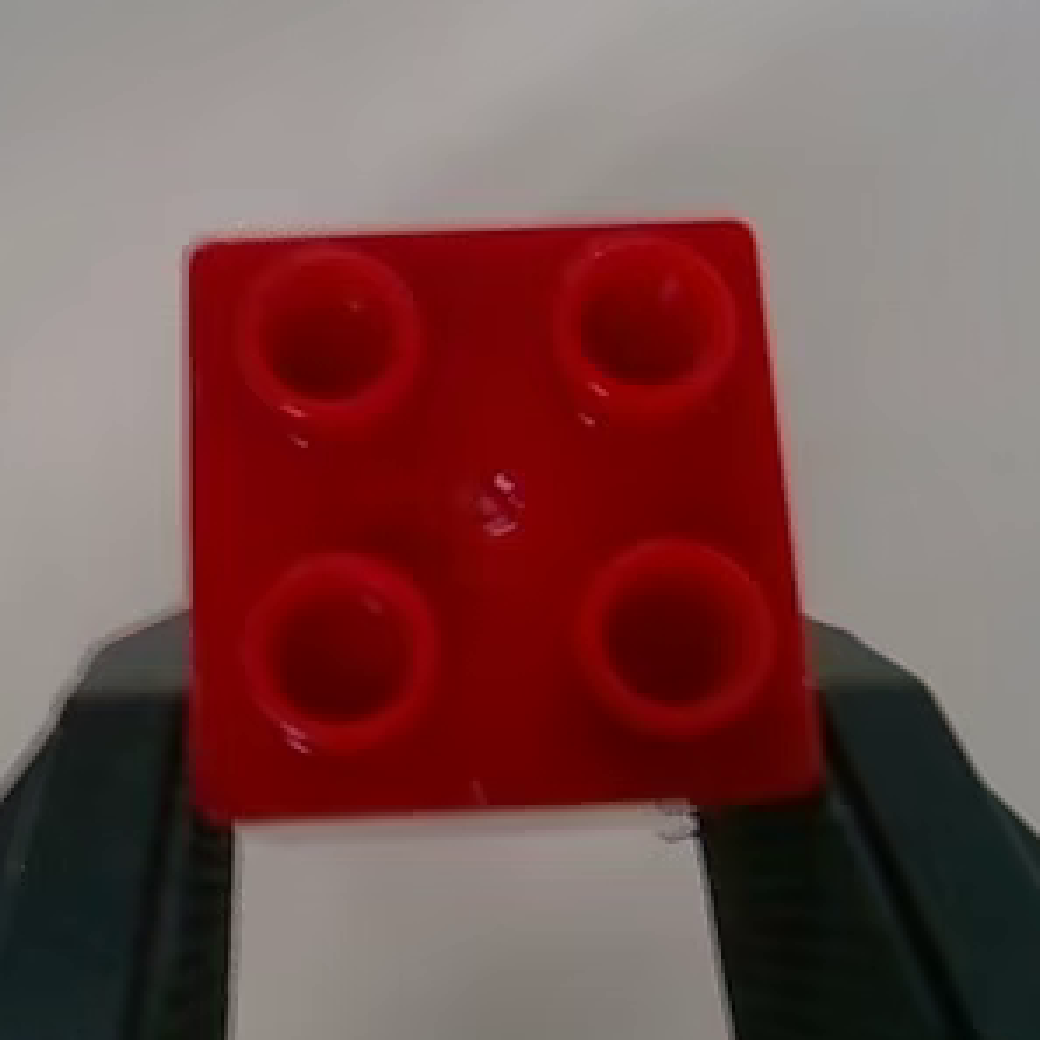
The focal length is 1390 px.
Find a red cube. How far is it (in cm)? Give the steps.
Pixel: (495, 551)
Edges: (192, 531), (787, 509)
Apparent size = sqrt((787 - 192)^2 + (531 - 509)^2) = 595 px
Real size: about 3.1 cm
Distance from the camera = focal length * real size / apparent size = 1390 * 3.1 / 595 = 7.2 cm
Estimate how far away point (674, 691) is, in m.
0.071
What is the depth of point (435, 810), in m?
0.069
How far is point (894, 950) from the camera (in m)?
0.063
